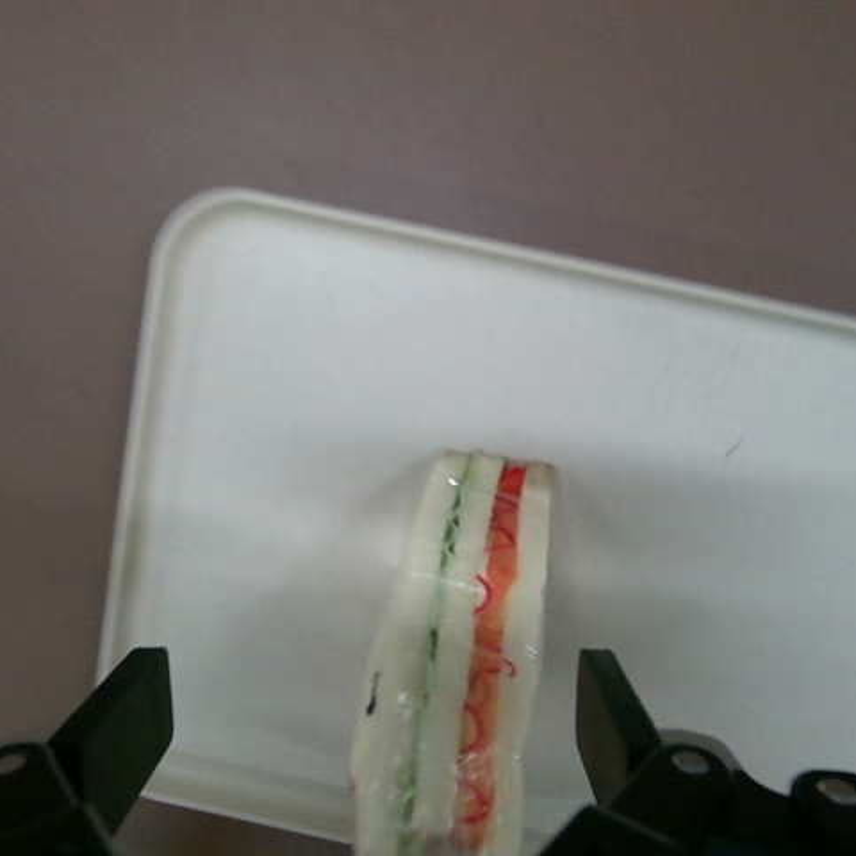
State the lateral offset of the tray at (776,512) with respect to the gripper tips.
right: 0.157 meters
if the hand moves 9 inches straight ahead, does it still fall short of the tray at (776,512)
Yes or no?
no
